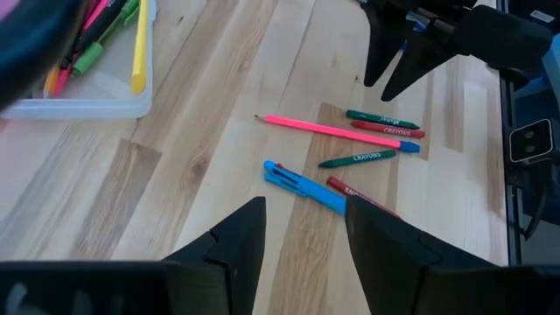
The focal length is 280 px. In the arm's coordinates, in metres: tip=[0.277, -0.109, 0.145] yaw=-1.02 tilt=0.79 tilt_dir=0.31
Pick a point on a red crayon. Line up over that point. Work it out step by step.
Red crayon: at (370, 126)
Where the gripper would land: (252, 251)
Error right in the image ≈ 0.122 m
Error up in the image ≈ 0.134 m
Image right, in the arm's axes = (cos(yaw), sin(yaw)) = (cos(-1.02), sin(-1.02)) = (0.523, -0.852)
Image up, in the arm's axes = (-sin(yaw), cos(yaw)) = (0.852, 0.523)
Move = error right × image right + error up × image up = 0.122 × (0.523, -0.852) + 0.134 × (0.852, 0.523) = (0.178, -0.034) m
Goal = tip + move = (0.277, -0.109) + (0.178, -0.034) = (0.455, -0.143) m
Distance to move = √(0.178² + (-0.034)²) = 0.181 m
Lined up already (within 0.02 m)? 0.181 ≥ 0.02, so no
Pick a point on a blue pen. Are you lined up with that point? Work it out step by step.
Blue pen: at (283, 178)
Where the gripper would land: (252, 251)
Error right in the image ≈ 0.024 m
Error up in the image ≈ 0.066 m
Image right, in the arm's axes = (cos(yaw), sin(yaw)) = (cos(-1.02), sin(-1.02)) = (0.523, -0.852)
Image up, in the arm's axes = (-sin(yaw), cos(yaw)) = (0.852, 0.523)
Move = error right × image right + error up × image up = 0.024 × (0.523, -0.852) + 0.066 × (0.852, 0.523) = (0.069, 0.014) m
Goal = tip + move = (0.277, -0.109) + (0.069, 0.014) = (0.346, -0.095) m
Distance to move = √(0.069² + 0.014²) = 0.070 m
Lined up (within 0.02 m)? 0.070 ≥ 0.02, so no
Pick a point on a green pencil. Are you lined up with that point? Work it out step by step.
Green pencil: at (370, 157)
Where the gripper would land: (252, 251)
Error right in the image ≈ 0.117 m
Error up in the image ≈ 0.096 m
Image right, in the arm's axes = (cos(yaw), sin(yaw)) = (cos(-1.02), sin(-1.02)) = (0.523, -0.852)
Image up, in the arm's axes = (-sin(yaw), cos(yaw)) = (0.852, 0.523)
Move = error right × image right + error up × image up = 0.117 × (0.523, -0.852) + 0.096 × (0.852, 0.523) = (0.143, -0.049) m
Goal = tip + move = (0.277, -0.109) + (0.143, -0.049) = (0.420, -0.158) m
Distance to move = √(0.143² + (-0.049)²) = 0.151 m
Lined up (within 0.02 m)? 0.151 ≥ 0.02, so no
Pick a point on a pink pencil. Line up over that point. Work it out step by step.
Pink pencil: at (407, 147)
Where the gripper would land: (252, 251)
Error right in the image ≈ 0.162 m
Error up in the image ≈ 0.111 m
Image right, in the arm's axes = (cos(yaw), sin(yaw)) = (cos(-1.02), sin(-1.02)) = (0.523, -0.852)
Image up, in the arm's axes = (-sin(yaw), cos(yaw)) = (0.852, 0.523)
Move = error right × image right + error up × image up = 0.162 × (0.523, -0.852) + 0.111 × (0.852, 0.523) = (0.179, -0.080) m
Goal = tip + move = (0.277, -0.109) + (0.179, -0.080) = (0.456, -0.189) m
Distance to move = √(0.179² + (-0.080)²) = 0.196 m
Lined up already (within 0.02 m)? 0.196 ≥ 0.02, so no
